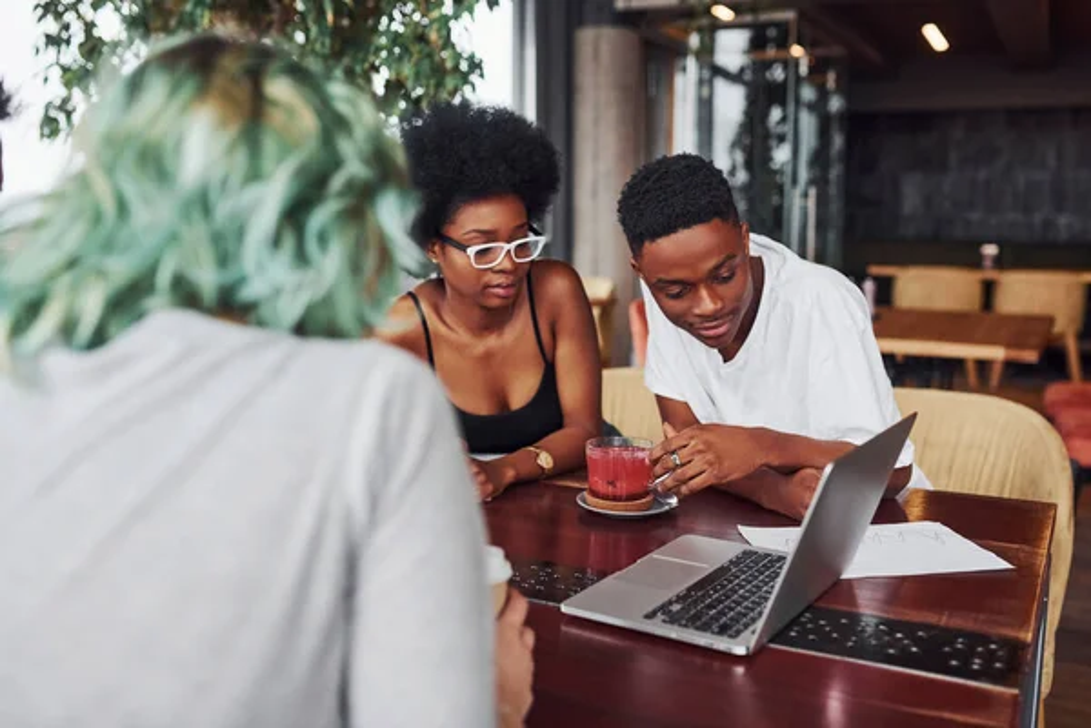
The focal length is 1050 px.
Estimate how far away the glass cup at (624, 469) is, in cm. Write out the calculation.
Edges: (586, 469), (651, 469)
True span ≈ 9.9 cm
Span in the image = 651 − 586 = 65 px
Distance from the camera = focal length × true span ÷ span in the image = 1050 × 9.9 ÷ 65 = 159.9 cm
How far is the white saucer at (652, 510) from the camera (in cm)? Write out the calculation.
Edges: (575, 501), (678, 505)
True span ≈ 15.5 cm
Span in the image = √((678 − 575)² + (505 − 501)²) = 103 px
Distance from the camera = focal length × true span ÷ span in the image = 1050 × 15.5 ÷ 103 = 158.0 cm
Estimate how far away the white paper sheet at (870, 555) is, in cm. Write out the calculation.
Edges: (738, 526), (1013, 567)
True span ≈ 36.9 cm
Span in the image = √((1013 − 738)² + (567 − 526)²) = 278 px
Distance from the camera = focal length × true span ÷ span in the image = 1050 × 36.9 ÷ 278 = 139.4 cm
